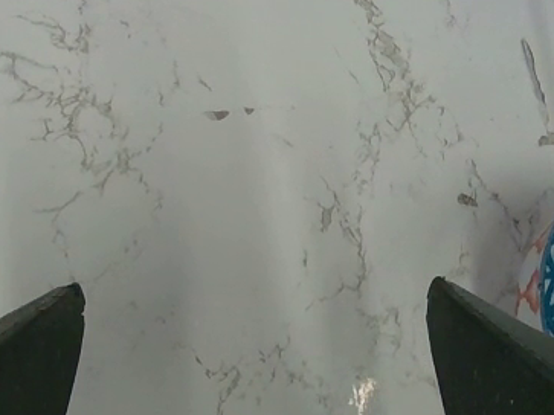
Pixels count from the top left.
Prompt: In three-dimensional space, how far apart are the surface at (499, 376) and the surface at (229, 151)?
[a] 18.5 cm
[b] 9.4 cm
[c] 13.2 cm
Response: [a] 18.5 cm

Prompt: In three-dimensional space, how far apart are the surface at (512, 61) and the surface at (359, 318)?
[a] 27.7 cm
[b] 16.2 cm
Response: [b] 16.2 cm

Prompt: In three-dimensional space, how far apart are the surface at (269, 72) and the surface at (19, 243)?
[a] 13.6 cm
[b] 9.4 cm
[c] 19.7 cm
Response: [a] 13.6 cm

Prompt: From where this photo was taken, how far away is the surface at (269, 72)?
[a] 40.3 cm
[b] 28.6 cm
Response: [b] 28.6 cm

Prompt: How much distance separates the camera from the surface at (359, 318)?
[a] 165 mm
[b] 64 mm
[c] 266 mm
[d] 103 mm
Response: [c] 266 mm

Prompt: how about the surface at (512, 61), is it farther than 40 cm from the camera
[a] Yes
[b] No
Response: [b] No

